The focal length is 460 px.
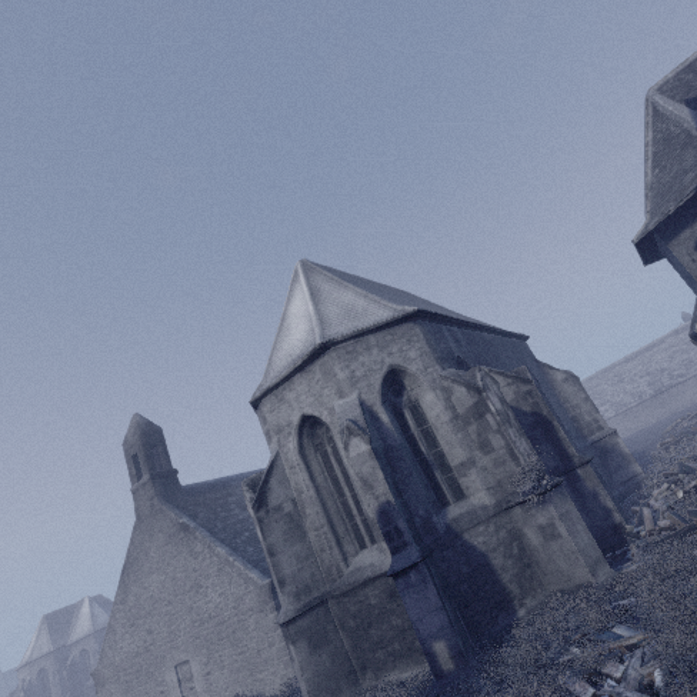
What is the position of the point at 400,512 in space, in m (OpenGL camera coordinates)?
(1.10, -3.32, -9.39)

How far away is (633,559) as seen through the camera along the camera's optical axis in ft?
32.4

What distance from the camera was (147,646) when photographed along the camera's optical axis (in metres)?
21.4

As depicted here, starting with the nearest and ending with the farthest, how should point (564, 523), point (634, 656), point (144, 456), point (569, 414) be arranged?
point (634, 656) < point (564, 523) < point (569, 414) < point (144, 456)

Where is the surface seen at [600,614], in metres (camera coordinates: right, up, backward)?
(4.16, -4.37, -7.31)

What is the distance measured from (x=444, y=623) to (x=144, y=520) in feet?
58.7

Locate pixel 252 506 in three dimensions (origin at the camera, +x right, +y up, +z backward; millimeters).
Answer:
(-2265, -3790, -11450)

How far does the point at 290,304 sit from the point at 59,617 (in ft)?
231

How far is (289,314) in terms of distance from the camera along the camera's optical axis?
571 inches

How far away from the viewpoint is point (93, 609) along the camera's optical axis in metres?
63.8

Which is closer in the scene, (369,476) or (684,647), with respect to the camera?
(684,647)

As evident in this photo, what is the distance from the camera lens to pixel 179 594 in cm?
2023

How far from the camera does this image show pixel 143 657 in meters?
21.5

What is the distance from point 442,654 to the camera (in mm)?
8272

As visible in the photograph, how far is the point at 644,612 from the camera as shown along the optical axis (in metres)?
6.87

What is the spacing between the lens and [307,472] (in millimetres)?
11907

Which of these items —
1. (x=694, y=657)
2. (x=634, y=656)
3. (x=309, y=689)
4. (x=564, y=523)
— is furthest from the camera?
(x=309, y=689)

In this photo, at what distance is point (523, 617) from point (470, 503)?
2.44 m

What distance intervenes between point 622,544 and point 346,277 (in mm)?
11350

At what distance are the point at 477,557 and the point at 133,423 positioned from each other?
19.4m

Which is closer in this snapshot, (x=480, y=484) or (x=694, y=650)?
(x=694, y=650)

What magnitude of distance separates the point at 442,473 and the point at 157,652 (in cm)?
1738

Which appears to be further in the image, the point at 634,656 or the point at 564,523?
the point at 564,523
